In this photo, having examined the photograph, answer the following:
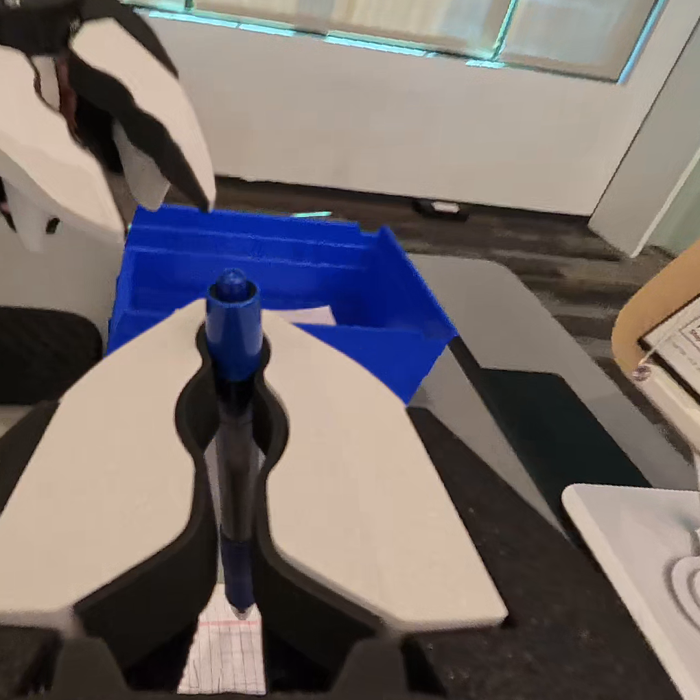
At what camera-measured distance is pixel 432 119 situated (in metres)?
3.013

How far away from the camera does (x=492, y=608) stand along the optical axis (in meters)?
0.068

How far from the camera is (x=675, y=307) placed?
0.460 m

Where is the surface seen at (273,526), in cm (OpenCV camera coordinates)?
(-1.1, 2.3, 7.2)

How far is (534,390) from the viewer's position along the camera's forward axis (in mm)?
648

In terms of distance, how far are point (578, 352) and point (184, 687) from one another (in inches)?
23.55

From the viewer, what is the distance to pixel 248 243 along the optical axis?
0.612 meters

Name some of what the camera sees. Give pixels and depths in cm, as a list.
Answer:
- white lined notepad (224, 661): 31.8 cm
- blue pen (235, 447): 12.4 cm

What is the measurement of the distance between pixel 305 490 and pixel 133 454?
1.02 inches

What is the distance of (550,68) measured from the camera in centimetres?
312.3

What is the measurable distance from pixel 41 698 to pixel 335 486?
0.045m

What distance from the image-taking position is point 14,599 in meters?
0.056

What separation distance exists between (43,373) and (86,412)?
0.414m

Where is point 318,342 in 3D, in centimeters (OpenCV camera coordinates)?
(-0.8, -0.1, 11.1)

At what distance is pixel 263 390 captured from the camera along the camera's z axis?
0.097 m
